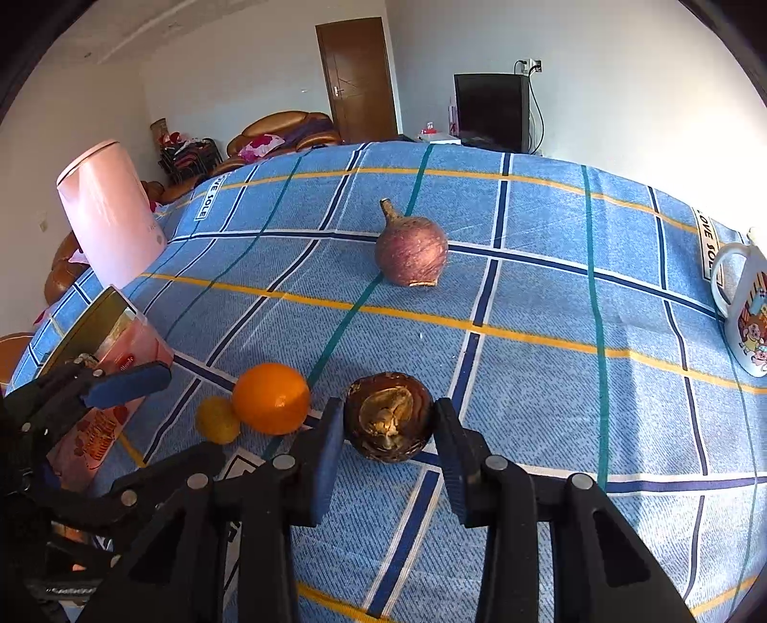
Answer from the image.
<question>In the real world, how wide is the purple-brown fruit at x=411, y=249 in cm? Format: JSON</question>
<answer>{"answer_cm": 4.6}</answer>
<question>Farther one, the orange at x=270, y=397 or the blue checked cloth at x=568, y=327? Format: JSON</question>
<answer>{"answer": "blue checked cloth"}</answer>
